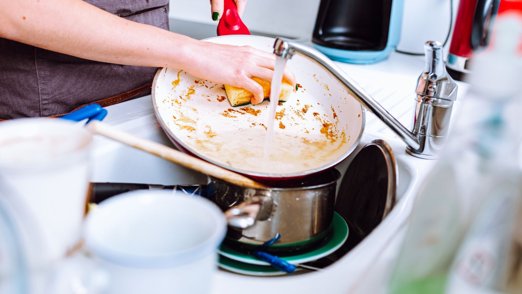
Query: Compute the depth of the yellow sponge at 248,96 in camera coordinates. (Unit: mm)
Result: approximately 941 millimetres
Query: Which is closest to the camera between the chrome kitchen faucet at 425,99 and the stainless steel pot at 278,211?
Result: the stainless steel pot
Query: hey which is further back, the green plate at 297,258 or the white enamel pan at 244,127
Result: the white enamel pan
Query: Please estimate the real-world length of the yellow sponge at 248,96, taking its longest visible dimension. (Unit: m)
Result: approximately 0.102 metres
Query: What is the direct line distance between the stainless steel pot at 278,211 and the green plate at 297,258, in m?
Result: approximately 0.069 metres
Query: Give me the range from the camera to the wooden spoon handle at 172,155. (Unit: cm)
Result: approximately 66.4 centimetres
